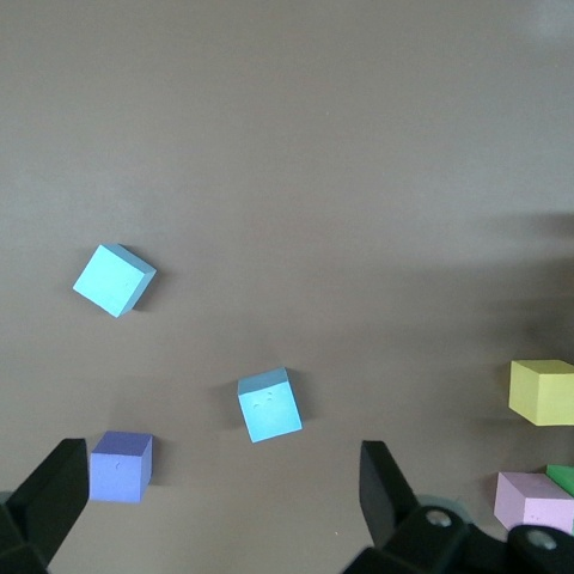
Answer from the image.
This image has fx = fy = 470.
Question: If you stuck a marker halfway between the purple cube seen at 122,455 and the light blue block seen at 266,397, which side of the marker would the purple cube seen at 122,455 be on, left or right?
A. left
B. right
Answer: A

Question: True or false: from the camera, it is false that the light blue block seen at 266,397 is left of the purple cube seen at 122,455?
A. false
B. true
Answer: B

